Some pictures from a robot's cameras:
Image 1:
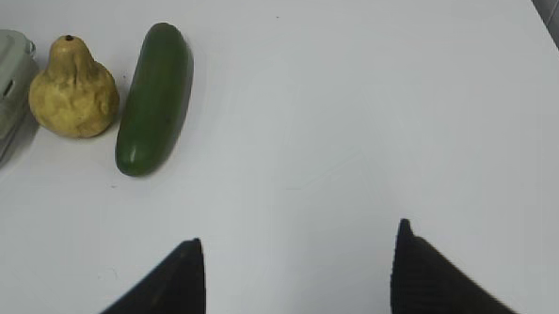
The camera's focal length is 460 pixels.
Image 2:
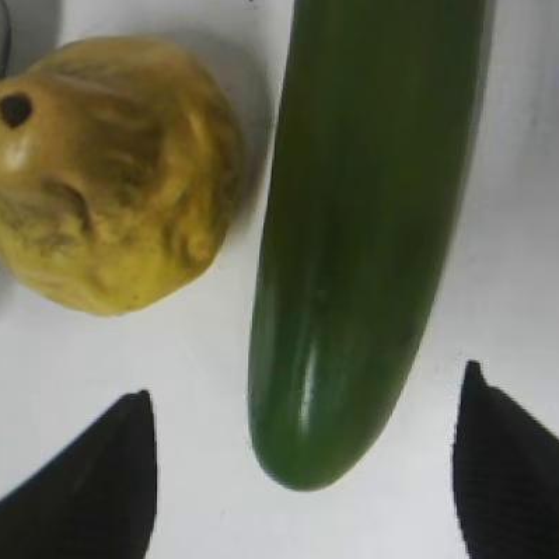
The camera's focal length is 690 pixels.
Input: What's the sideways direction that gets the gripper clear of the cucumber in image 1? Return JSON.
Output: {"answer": "right"}
